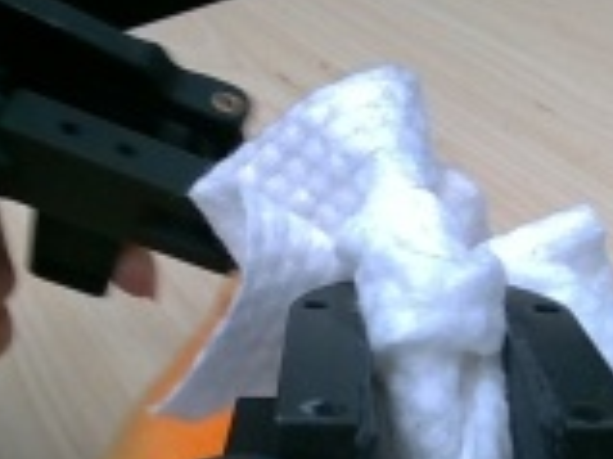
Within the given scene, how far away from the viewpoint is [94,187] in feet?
0.492

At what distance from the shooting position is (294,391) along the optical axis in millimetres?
75

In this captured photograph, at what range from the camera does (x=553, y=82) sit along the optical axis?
0.426 metres

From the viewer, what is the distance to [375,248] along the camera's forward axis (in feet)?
0.312

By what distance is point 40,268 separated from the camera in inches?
7.25

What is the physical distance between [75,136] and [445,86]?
0.308 meters

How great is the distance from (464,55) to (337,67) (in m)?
0.069

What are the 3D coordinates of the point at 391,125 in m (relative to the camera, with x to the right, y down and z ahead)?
(0.012, -0.015, 0.121)

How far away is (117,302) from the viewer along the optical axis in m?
0.319

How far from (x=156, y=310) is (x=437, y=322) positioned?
0.780 ft

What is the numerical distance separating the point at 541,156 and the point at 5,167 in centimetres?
27.5

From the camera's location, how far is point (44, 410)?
0.277 meters

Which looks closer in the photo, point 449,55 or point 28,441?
point 28,441

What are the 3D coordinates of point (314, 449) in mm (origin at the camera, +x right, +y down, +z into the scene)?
(1, 18, 69)

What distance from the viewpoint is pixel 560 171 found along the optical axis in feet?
1.184

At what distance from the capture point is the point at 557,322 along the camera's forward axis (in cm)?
8.9

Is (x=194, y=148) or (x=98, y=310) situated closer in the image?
(x=194, y=148)

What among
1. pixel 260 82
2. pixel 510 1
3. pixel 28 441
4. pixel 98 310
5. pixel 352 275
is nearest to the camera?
pixel 352 275

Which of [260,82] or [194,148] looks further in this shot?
[260,82]

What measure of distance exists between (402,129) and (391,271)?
1.38 inches

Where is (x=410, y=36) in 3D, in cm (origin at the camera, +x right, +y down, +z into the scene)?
(5.9, -10.8, 48.1)

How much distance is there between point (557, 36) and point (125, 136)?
370mm

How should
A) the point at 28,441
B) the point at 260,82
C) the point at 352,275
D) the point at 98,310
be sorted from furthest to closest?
the point at 260,82 > the point at 98,310 > the point at 28,441 > the point at 352,275
